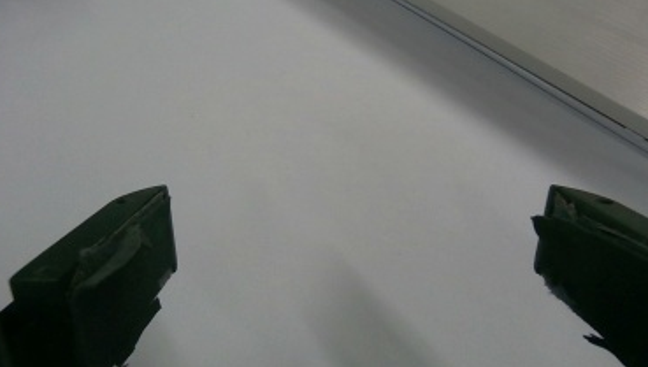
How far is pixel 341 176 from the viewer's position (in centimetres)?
19.0

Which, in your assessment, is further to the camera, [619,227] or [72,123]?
[72,123]

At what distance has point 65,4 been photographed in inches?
10.53

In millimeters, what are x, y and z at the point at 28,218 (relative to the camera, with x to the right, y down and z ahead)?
(-134, 16, 172)

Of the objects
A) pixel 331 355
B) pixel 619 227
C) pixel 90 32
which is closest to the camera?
pixel 619 227

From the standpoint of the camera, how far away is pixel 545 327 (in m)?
0.150

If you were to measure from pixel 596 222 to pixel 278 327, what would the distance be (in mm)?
113

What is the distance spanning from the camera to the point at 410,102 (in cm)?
22.0

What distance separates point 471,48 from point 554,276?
0.203 meters

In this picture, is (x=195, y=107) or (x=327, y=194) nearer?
(x=327, y=194)

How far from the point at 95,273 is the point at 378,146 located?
15.7 cm

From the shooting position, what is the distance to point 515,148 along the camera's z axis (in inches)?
7.95

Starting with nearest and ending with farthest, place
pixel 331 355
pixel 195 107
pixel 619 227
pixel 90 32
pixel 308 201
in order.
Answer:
pixel 619 227 < pixel 331 355 < pixel 308 201 < pixel 195 107 < pixel 90 32

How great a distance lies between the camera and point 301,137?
0.203 metres

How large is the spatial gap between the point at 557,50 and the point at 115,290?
0.258 m

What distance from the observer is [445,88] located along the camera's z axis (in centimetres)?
22.7

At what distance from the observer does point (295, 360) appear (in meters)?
0.142

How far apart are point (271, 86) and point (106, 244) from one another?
0.173m

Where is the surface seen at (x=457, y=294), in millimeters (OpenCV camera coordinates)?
(55, 45, 157)

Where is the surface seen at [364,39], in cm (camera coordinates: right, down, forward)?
(2.7, -9.6, 25.4)

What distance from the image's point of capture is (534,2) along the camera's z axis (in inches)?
10.05

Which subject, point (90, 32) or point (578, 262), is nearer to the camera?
point (578, 262)

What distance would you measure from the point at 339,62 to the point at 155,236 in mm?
188
